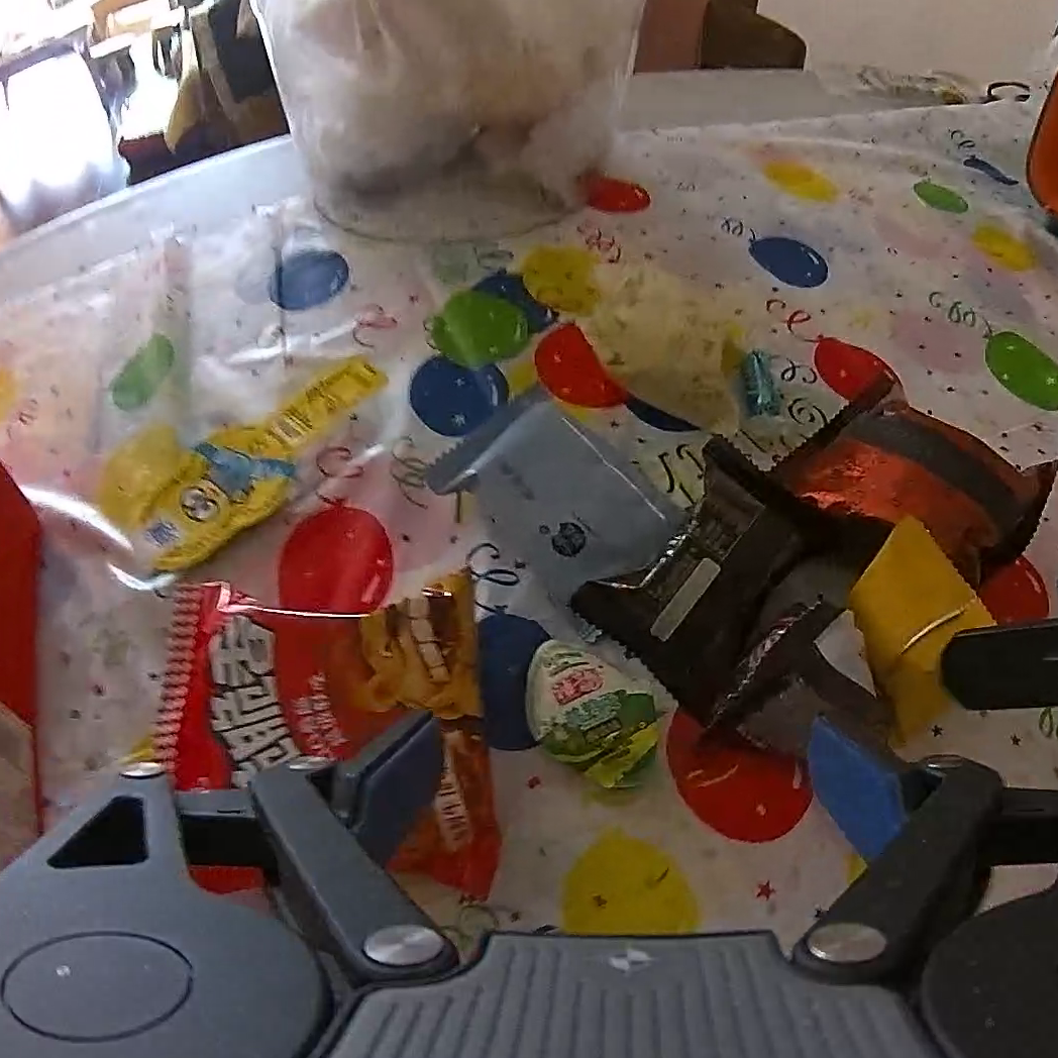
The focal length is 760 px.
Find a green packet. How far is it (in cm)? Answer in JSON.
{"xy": [593, 718], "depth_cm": 20.9}
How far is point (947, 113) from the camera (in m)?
0.52
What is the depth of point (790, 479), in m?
0.26
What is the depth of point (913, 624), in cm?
21.0
